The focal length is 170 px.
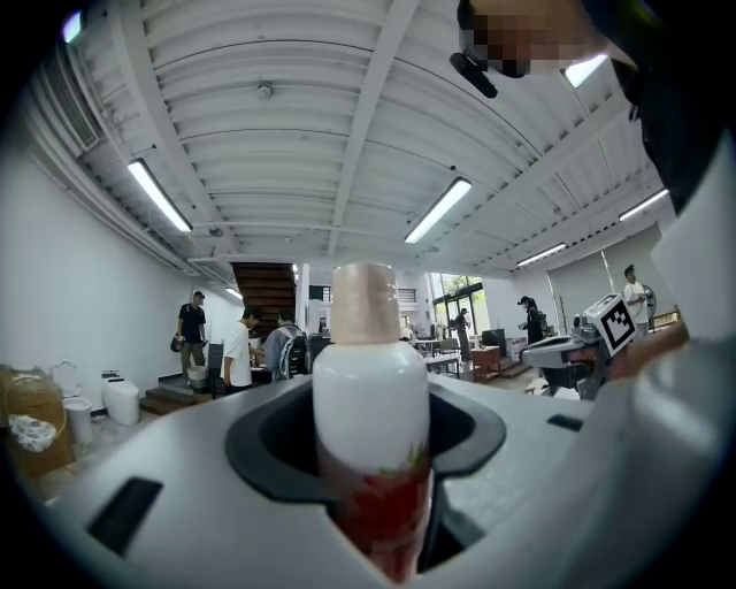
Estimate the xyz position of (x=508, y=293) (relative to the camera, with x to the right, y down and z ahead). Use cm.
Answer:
(463.8, 9.9, 464.9)

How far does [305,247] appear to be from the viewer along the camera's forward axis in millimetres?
2978

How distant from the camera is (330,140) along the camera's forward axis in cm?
122.7

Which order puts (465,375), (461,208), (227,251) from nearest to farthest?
(461,208) < (227,251) < (465,375)

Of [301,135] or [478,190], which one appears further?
[478,190]

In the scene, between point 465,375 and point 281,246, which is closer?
point 281,246

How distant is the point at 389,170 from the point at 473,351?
4.10 m

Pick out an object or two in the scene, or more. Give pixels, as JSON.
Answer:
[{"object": "bottle", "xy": [370, 419]}]

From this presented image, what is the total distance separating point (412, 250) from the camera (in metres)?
3.38

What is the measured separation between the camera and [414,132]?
1162 mm

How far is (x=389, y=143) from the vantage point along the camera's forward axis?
127.5 centimetres

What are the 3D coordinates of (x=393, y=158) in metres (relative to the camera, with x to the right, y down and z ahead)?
(0.276, -1.305, 1.436)

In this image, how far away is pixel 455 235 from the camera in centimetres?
257.6

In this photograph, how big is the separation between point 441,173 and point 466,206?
0.78 metres

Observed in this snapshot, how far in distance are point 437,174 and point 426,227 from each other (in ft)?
2.14

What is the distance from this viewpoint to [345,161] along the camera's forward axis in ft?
4.29

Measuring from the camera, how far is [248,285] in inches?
131.62

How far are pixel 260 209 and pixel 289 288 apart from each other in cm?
196.7
